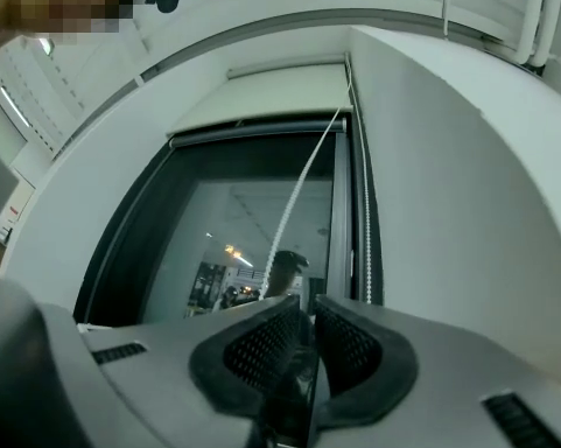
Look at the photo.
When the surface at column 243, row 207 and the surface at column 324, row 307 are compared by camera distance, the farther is the surface at column 243, row 207.
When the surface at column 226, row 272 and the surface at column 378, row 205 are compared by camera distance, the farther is the surface at column 226, row 272.
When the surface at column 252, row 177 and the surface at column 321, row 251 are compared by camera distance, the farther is the surface at column 252, row 177.
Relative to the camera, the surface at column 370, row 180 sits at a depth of 312 millimetres.
